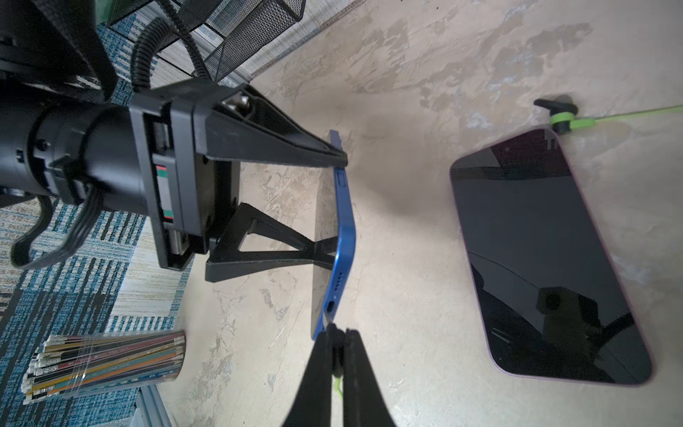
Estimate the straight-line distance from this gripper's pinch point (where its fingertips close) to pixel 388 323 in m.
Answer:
0.138

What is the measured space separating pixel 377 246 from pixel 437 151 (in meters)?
0.105

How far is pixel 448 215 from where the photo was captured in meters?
0.209

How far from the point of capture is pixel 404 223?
0.768 feet

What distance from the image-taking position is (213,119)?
0.374 feet

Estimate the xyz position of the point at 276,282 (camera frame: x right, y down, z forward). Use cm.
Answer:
(-8.7, 9.3, 33.9)

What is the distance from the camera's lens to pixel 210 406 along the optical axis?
1.189 feet

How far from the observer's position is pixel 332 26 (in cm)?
43.6

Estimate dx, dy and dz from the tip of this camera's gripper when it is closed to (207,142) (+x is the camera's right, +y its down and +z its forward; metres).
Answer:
(-0.064, -0.082, 0.022)

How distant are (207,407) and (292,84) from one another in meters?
0.538

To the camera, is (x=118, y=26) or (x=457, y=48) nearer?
(x=457, y=48)

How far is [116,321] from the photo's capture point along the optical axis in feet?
1.750

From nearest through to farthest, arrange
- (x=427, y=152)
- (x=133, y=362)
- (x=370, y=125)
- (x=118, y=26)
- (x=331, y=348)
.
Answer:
(x=331, y=348) < (x=427, y=152) < (x=370, y=125) < (x=133, y=362) < (x=118, y=26)

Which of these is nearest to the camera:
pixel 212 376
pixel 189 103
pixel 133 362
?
pixel 189 103

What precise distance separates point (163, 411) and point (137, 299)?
9.32 inches

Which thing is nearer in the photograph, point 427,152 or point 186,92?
point 186,92

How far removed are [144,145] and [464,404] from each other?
245mm

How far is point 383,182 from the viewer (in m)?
0.264

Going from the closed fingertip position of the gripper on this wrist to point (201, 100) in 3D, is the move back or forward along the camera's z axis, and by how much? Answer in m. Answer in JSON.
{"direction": "forward", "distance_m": 0.022}

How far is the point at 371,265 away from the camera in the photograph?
0.245 metres

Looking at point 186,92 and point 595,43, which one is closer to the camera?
point 186,92

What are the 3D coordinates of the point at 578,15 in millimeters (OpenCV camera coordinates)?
(187, -141, 185)

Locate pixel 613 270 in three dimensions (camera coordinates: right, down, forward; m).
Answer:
(0.157, 0.031, 0.136)

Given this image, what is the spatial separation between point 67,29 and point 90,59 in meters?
0.014

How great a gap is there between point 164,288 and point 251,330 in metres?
0.393

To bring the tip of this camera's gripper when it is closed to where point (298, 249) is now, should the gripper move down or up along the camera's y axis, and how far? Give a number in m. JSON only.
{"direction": "up", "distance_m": 0.023}

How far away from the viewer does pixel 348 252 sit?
0.350ft
